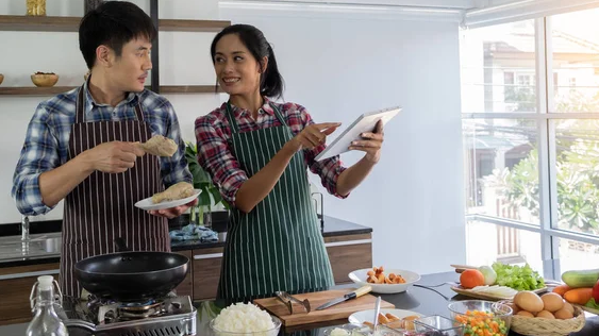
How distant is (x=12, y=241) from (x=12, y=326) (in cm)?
214

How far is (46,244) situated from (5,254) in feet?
1.49

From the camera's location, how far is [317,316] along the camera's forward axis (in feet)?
6.81

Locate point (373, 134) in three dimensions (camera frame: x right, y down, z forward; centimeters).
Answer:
(27, -12, 248)

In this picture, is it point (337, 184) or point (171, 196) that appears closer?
point (171, 196)

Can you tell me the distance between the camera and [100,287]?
1.77 m

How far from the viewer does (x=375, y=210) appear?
5.56 metres

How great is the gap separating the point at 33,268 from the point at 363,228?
6.12 ft

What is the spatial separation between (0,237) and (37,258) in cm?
79

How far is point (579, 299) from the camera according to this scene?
2116 millimetres

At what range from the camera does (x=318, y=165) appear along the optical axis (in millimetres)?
2863

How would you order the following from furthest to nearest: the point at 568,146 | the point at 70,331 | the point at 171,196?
the point at 568,146 → the point at 171,196 → the point at 70,331

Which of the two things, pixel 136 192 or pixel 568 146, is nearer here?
pixel 136 192

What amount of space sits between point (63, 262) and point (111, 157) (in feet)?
1.83

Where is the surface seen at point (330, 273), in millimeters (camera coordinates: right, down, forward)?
(121, 415, 2719)

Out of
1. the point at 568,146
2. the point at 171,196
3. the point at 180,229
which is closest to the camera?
the point at 171,196

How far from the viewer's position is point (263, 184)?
2491mm

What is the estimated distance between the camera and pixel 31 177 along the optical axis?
2317 millimetres

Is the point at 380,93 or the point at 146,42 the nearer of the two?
the point at 146,42

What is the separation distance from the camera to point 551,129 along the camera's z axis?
212 inches

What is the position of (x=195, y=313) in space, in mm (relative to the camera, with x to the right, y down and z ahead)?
(-284, 396, 1894)

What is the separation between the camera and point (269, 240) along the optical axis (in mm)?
2612

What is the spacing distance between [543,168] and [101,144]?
4014 mm
